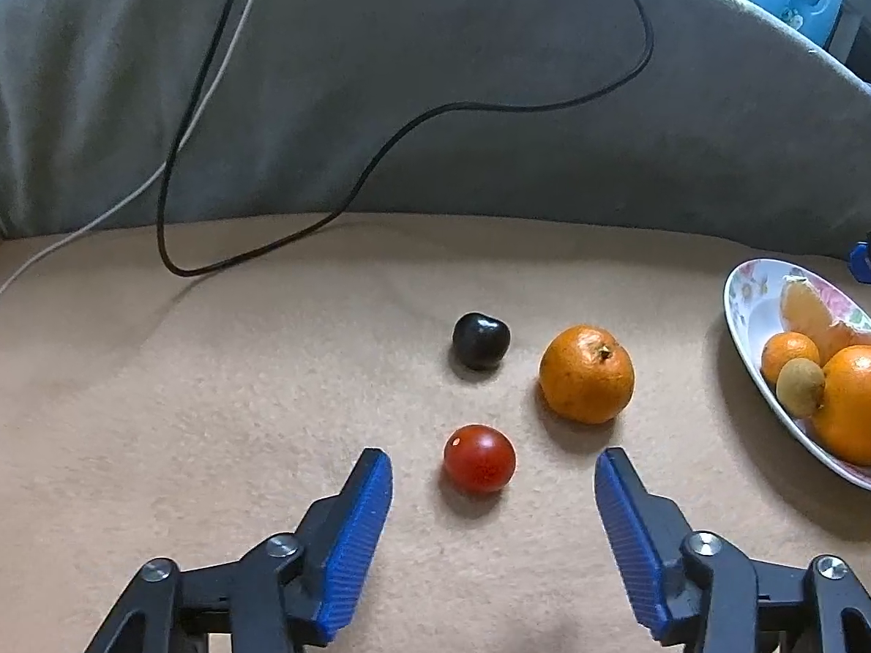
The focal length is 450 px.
In a left-right mirrored copy of this photo, which side shows the tangerine at 585,373, left or right?

Left

If the gripper ignored the item closer to the image's top edge, which of the dark cherry at 479,340 or the cherry tomato at 479,457 would it pick?

The cherry tomato

Which way should the tangerine at 585,373 slide to reach the nearer side edge of the photo, left or right?

Right

